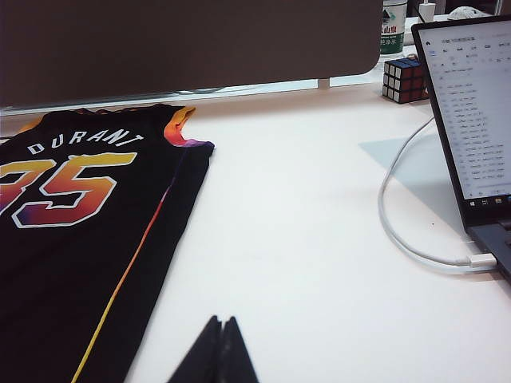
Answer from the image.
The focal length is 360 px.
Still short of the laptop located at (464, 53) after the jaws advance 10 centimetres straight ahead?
Yes
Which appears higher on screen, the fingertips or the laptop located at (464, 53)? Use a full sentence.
The laptop located at (464, 53) is higher in the image.
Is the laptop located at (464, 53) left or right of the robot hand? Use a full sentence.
The lateral correction needed for the laptop located at (464, 53) is to the right.
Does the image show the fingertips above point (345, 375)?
Yes.
